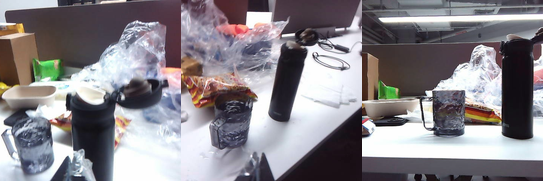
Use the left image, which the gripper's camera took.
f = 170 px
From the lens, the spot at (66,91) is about 66.7 centimeters away.
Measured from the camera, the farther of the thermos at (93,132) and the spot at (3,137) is the spot at (3,137).
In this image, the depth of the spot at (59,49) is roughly 87.6 centimeters.
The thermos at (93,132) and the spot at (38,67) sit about 60.9 centimeters from each other.
